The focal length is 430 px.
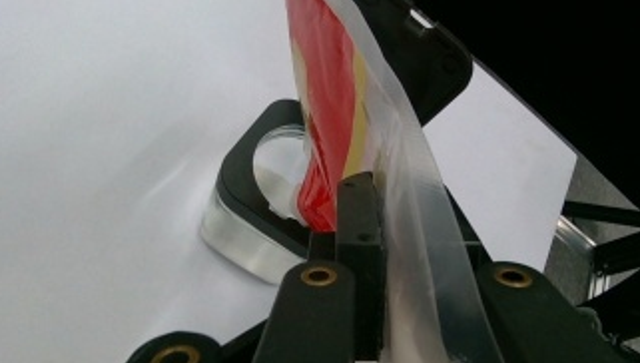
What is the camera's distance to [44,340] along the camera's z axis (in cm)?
22.5

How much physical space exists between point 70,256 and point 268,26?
0.23 metres

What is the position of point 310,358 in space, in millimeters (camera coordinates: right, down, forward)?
(-1, 24, 57)

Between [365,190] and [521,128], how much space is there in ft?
1.30

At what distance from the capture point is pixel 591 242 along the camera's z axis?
1385 mm

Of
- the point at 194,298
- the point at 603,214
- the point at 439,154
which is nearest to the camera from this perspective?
the point at 194,298

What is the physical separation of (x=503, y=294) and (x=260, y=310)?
0.22 m

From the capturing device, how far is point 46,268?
0.24 m

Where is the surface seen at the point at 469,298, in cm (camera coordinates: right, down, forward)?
(2.5, 1.9, 7.0)

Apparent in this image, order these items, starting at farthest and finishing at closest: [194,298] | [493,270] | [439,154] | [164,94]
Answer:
[439,154] > [164,94] > [194,298] > [493,270]

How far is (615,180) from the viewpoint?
1284 millimetres

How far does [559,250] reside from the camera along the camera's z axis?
135.4cm

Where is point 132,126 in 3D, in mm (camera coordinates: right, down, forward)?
(-122, -35, 292)

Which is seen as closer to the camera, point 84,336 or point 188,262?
point 84,336

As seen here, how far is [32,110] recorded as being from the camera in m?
0.27

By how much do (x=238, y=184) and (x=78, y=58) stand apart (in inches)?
6.62

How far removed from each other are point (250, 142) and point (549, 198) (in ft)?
1.08

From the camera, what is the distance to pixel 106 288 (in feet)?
0.81

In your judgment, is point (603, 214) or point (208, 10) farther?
point (603, 214)

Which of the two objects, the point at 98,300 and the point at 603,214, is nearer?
the point at 98,300

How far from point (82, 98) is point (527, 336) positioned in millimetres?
300

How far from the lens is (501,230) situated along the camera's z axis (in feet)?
1.24

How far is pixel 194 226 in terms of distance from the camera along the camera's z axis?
0.28m
